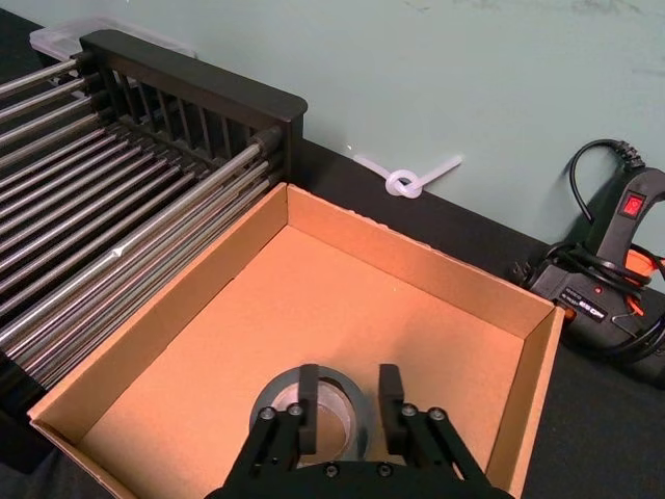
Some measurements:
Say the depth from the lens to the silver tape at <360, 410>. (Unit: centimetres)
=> 20.1
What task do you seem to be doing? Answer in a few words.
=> Picking up or placing a tape roll
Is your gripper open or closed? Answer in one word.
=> Open
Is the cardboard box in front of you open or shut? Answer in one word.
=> Open
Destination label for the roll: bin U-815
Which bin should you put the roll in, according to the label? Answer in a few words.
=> Bin U-815
